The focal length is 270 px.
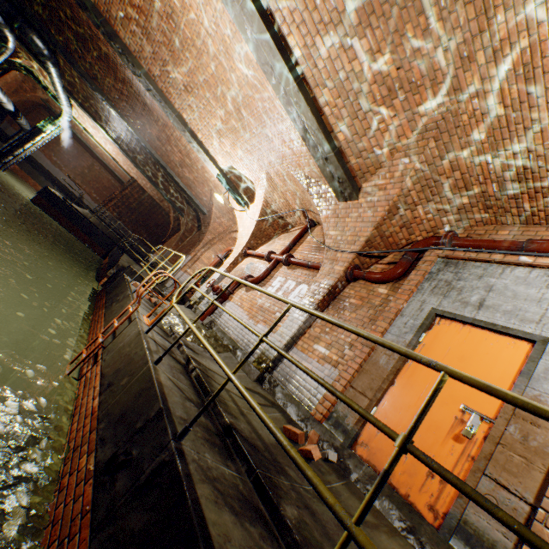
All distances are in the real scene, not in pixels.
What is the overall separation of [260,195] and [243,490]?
7.89 meters

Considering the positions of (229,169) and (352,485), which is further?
(229,169)

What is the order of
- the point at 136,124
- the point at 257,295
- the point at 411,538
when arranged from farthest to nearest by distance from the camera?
the point at 136,124 > the point at 257,295 > the point at 411,538

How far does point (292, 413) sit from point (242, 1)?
6015 millimetres

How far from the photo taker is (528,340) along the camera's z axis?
9.84ft

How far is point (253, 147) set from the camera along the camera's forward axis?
738 cm

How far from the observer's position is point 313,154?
17.4ft

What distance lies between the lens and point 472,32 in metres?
2.94

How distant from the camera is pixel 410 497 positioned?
8.82 feet

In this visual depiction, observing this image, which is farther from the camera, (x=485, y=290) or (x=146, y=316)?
(x=146, y=316)

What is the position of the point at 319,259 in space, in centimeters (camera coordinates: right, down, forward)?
(112, -37, 682)

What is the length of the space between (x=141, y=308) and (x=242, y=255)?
479cm

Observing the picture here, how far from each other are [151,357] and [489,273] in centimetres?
454

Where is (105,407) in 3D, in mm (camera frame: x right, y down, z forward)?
(-1743, 1372, 2824)

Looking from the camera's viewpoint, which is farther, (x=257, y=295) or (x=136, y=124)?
(x=136, y=124)

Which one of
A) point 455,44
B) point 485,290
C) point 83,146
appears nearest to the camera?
point 455,44

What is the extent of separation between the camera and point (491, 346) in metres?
3.20

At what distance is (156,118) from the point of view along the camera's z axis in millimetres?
10328

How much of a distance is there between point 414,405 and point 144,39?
945 centimetres

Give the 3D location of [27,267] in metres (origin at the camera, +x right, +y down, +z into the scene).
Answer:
(-14.77, -0.44, 16.44)

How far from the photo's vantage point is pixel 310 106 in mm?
4555

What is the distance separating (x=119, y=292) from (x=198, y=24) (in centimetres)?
598

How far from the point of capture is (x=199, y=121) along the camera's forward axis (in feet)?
25.8
